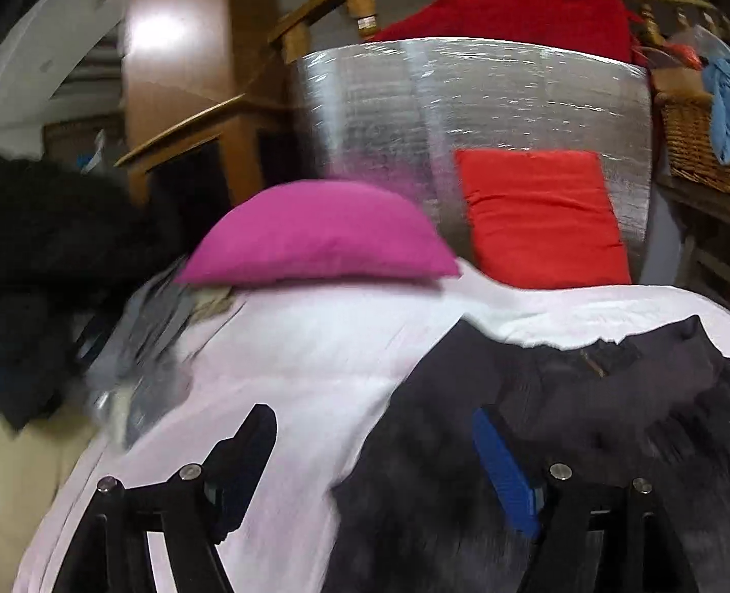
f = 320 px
Taking the dark garment at x=603, y=409 as the closer one, how much farther is the silver foil panel at x=451, y=92?
[A] 430 mm [B] 763 mm
Answer: A
How far does the silver foil panel at x=451, y=92 sit from the magenta pillow at x=322, y=240?
[A] 329 mm [B] 584 mm
Answer: B
For this image, is the white sheet at x=298, y=362 less than 950 mm away from the camera?
[A] No [B] Yes
Answer: B
distance from camera to the orange-red cushion at x=542, y=214?
[A] 600 mm [B] 356 mm
Answer: A
I'm checking: the magenta pillow at x=322, y=240 further than 600 mm from the camera?
[A] No [B] Yes
Answer: A
